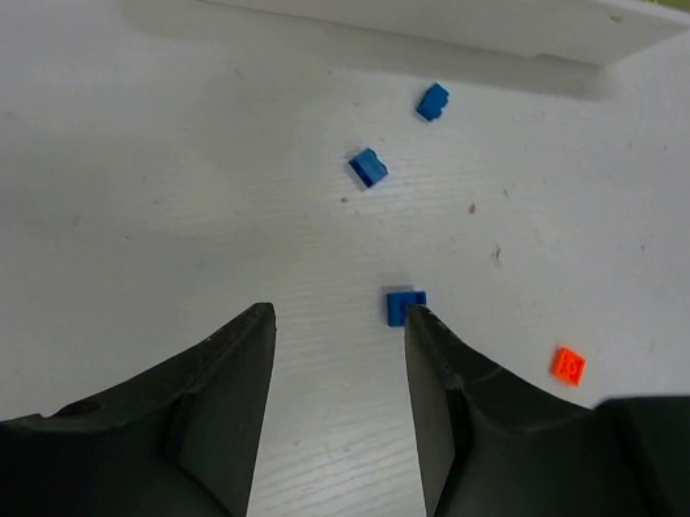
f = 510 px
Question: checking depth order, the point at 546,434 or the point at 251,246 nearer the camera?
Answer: The point at 546,434

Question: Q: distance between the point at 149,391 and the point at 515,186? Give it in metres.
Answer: 0.23 m

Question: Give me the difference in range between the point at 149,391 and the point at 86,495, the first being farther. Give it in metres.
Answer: 0.03 m

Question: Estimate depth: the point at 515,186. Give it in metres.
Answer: 0.27 m

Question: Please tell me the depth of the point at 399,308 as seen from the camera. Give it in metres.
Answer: 0.23 m

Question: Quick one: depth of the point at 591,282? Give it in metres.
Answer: 0.28 m

